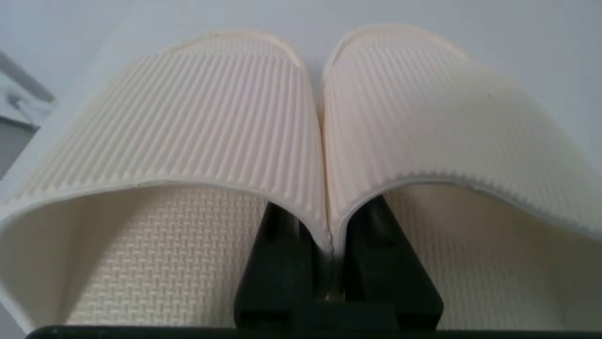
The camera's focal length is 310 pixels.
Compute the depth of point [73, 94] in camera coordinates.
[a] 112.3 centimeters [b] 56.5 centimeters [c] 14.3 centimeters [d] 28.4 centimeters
d
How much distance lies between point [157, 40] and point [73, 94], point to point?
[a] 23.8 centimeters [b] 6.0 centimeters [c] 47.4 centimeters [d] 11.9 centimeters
d
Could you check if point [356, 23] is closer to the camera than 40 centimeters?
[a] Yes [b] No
a
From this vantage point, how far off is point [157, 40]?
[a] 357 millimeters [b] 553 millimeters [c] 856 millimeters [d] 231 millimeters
d
